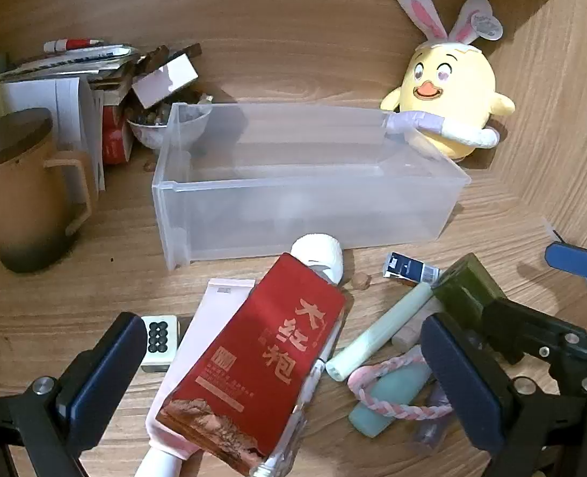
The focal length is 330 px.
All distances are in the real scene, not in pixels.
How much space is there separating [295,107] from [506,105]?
0.269m

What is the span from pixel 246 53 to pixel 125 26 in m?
0.171

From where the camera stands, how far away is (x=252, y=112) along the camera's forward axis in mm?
332

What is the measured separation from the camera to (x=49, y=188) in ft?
0.644

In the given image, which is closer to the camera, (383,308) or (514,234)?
(383,308)

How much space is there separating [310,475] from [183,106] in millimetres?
336

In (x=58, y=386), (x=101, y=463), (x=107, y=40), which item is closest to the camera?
(x=58, y=386)

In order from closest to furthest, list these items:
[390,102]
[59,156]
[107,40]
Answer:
[59,156], [107,40], [390,102]

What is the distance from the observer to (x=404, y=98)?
438mm

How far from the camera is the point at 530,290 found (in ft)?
0.871

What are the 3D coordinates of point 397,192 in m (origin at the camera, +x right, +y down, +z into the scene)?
(0.082, -0.036, 0.248)

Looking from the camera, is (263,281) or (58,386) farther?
(263,281)

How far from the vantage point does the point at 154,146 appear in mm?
351

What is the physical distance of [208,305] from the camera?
20.0 centimetres

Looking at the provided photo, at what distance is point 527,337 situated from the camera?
0.110m

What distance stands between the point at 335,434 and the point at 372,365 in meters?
0.056

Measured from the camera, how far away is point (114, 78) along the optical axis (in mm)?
269

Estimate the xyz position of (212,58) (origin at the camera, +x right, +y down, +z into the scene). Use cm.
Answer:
(-10.8, -24.0, 38.4)

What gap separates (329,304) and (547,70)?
0.432 meters

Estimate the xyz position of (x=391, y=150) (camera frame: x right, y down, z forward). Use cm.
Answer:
(12.1, -10.7, 38.1)

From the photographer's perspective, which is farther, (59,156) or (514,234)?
(514,234)

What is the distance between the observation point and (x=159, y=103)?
33.5 centimetres

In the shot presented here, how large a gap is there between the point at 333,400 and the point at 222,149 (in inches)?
11.08
